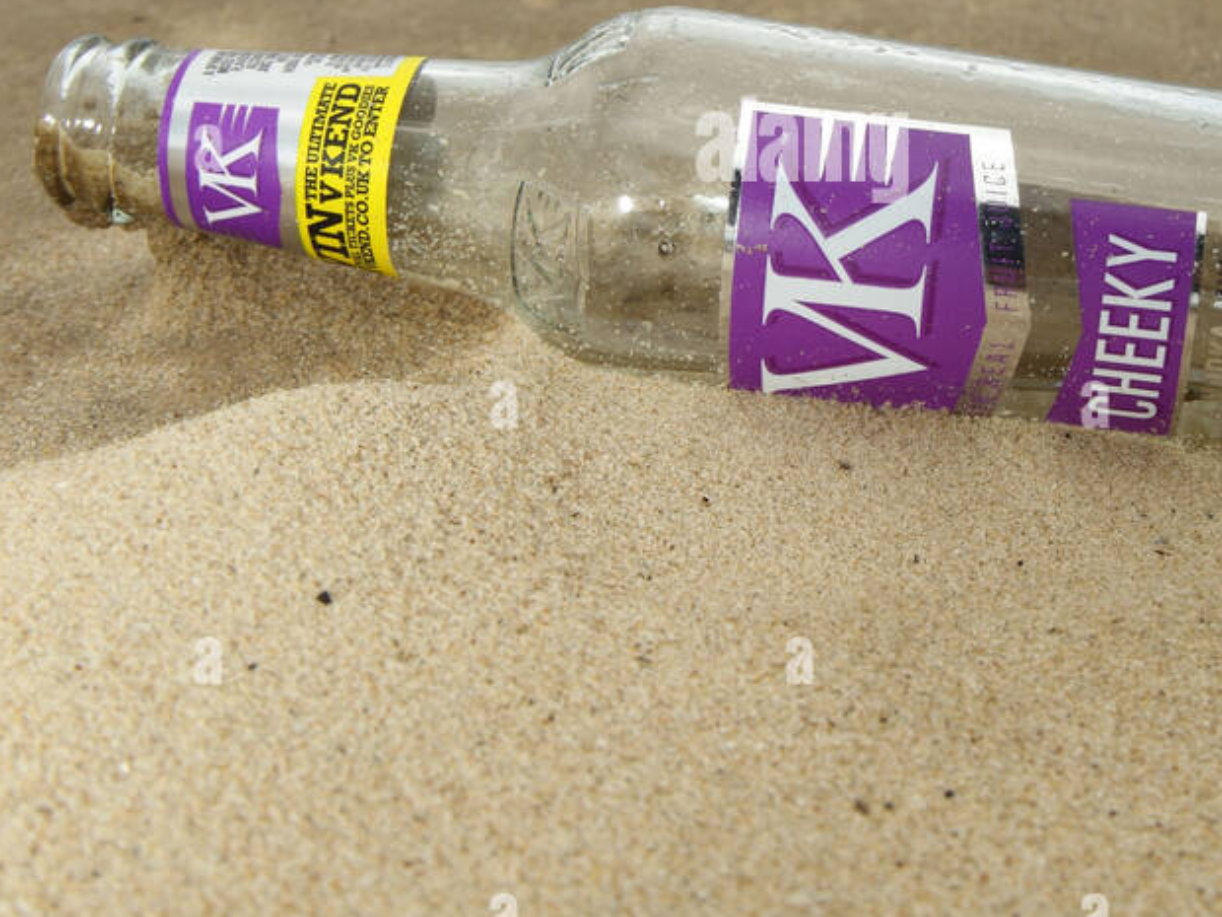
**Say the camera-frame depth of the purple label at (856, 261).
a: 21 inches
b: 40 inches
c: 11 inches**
c

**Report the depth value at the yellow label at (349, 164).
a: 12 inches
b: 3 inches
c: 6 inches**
a

